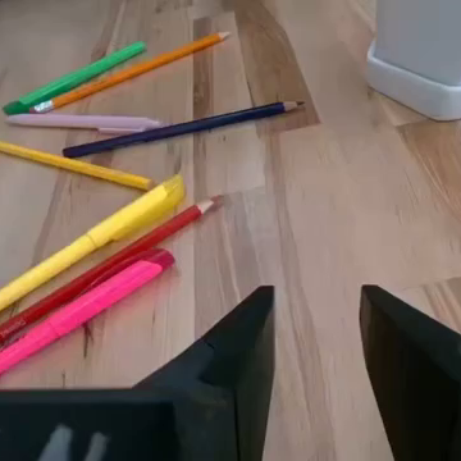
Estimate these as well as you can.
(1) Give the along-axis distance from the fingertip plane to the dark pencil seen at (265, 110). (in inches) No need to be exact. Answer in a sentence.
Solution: Measured along the approach axis, the fingertips are short of the dark pencil seen at (265, 110) by 8 inches.
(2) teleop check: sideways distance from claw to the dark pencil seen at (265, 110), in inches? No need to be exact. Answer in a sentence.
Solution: The left/right gap between the gripper fingers and the dark pencil seen at (265, 110) measures 1 inch left.
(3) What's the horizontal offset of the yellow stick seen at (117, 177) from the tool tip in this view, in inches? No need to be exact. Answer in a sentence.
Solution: The lateral shift required before the jaws line up with the yellow stick seen at (117, 177) is 5 inches left.
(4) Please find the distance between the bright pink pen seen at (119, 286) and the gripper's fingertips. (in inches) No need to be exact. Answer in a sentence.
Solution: From the end effector fingertips to the bright pink pen seen at (119, 286) it is 5 inches.
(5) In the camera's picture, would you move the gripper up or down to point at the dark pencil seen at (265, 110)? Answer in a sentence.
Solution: The gripper, to aim squarely at the dark pencil seen at (265, 110), must move in the image up.
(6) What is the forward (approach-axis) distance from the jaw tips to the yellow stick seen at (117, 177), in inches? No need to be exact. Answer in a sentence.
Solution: The yellow stick seen at (117, 177) lies ahead of the gripper tips, along the gripper axis, by 6 inches.
